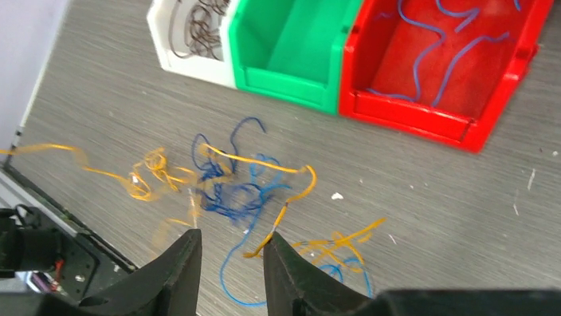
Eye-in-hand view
My fingers vs the red bin at (445, 56): how far apart, left to right (centimeters)?
=> right by 19.2
The gripper needs to line up with the white bin at (194, 27); what side-to-side move does that take (centimeters)?
=> left by 5.0
The red bin at (445, 56): still ahead of the fingertips after they advance 50 centimeters in the direction they face?
=> nope
how far is the white bin at (194, 27) in front of gripper along the direction its pointing
(in centimeters) Leave out the unit.
=> 36.3
